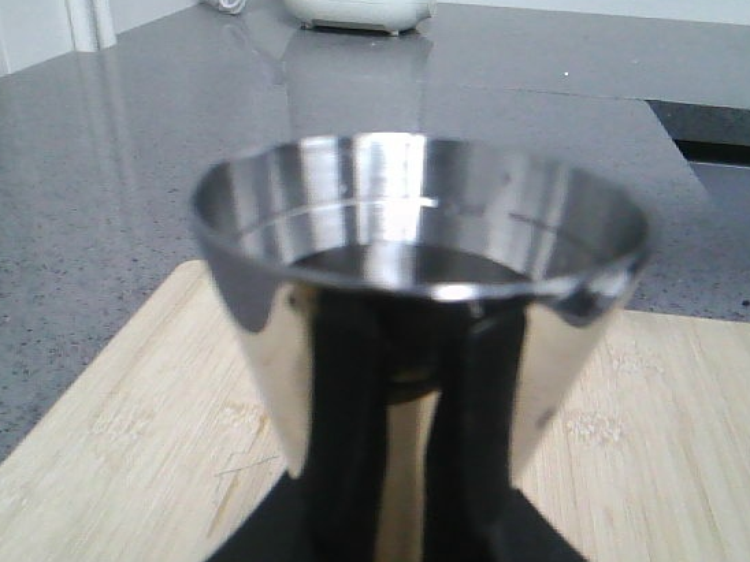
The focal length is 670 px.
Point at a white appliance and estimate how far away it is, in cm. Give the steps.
Position in the image: (392, 8)
Edges: (289, 9), (434, 9)
Apparent size = 434 - 289 = 145 px
Physical size ≈ 19.9 cm
Depth = focal length × physical size / apparent size = 670 × 19.9 / 145 = 92.0 cm
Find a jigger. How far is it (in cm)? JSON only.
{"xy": [359, 305], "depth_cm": 5.5}
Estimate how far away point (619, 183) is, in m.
0.47
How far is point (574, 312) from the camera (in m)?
0.07
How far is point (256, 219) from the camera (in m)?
0.09
